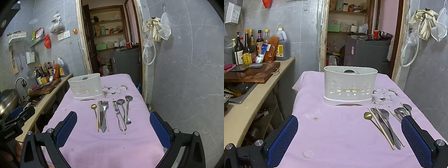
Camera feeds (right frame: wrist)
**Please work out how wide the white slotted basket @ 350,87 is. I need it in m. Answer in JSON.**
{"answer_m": 0.179}

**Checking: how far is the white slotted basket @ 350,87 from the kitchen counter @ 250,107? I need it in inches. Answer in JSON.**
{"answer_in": 14.9}

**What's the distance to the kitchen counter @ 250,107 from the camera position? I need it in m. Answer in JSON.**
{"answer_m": 0.337}

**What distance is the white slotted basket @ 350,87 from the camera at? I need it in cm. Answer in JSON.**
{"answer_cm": 41.9}

